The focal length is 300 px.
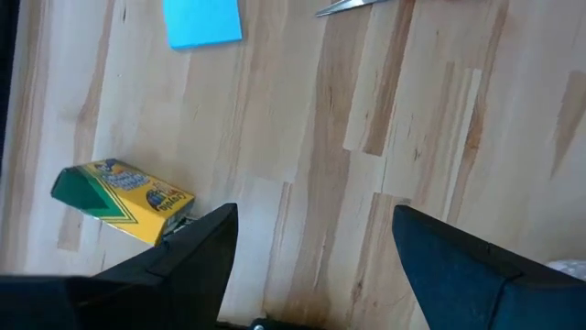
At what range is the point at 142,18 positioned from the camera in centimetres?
31.5

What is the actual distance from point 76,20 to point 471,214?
48.4 cm

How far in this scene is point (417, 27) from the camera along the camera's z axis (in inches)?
12.59

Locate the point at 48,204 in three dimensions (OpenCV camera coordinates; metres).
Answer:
(-0.275, 0.041, 0.328)

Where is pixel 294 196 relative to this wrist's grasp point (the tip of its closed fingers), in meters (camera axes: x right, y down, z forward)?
(-0.011, 0.013, 0.222)

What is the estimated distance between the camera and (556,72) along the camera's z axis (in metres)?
0.327

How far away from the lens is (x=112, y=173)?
0.934 ft

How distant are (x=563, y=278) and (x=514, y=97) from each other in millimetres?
343

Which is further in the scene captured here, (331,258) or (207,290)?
(331,258)

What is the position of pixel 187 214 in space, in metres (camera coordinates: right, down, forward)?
(-0.117, 0.050, 0.321)

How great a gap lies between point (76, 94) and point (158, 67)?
95mm

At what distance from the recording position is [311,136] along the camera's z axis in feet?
1.073

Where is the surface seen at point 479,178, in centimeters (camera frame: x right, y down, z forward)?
(20.9, 1.2, 33.4)

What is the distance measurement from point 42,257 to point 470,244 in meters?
0.426

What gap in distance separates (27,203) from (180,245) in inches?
14.67

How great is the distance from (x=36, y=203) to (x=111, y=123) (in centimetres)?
12.4

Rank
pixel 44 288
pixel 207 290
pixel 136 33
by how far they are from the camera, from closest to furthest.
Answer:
pixel 44 288
pixel 207 290
pixel 136 33

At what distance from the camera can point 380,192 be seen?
33.3 centimetres

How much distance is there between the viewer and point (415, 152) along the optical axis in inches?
13.02

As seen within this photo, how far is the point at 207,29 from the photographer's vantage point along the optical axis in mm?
311

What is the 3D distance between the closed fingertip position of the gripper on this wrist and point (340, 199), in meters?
0.227

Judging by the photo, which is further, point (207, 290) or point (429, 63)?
point (429, 63)

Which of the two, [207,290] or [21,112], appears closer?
[207,290]

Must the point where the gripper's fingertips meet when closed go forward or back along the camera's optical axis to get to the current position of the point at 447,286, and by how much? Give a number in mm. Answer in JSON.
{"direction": "back", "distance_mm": 33}

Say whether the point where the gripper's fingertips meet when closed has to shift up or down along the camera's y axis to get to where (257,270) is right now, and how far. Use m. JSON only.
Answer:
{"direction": "down", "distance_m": 0.098}

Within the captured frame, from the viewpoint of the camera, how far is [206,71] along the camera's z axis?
0.320 m

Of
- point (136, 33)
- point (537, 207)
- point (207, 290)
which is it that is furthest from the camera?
point (537, 207)
